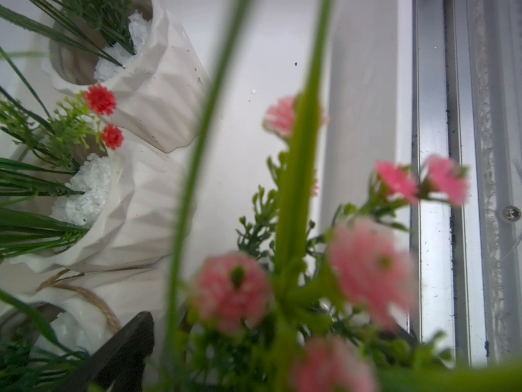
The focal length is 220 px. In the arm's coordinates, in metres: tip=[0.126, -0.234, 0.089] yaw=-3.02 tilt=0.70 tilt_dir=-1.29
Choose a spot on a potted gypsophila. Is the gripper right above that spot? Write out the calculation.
Potted gypsophila: pixel (147, 66)
Going straight down, the gripper lands at: (271, 290)
Offset right in the image ≈ -0.062 m
Offset up in the image ≈ 0.124 m
Image right, in the arm's axes = (cos(yaw), sin(yaw)) = (cos(-3.02), sin(-3.02)) = (-0.993, -0.121)
Image up, in the arm's axes = (-sin(yaw), cos(yaw)) = (0.121, -0.993)
Move = offset right × image right + offset up × image up = -0.062 × (-0.993, -0.121) + 0.124 × (0.121, -0.993) = (0.077, -0.116) m
Target = tip + move = (0.126, -0.234) + (0.077, -0.116) = (0.203, -0.350) m
Length of the move = √(0.077² + (-0.116)²) = 0.139 m
Lined up (within 0.02 m)? 0.139 ≥ 0.02, so no
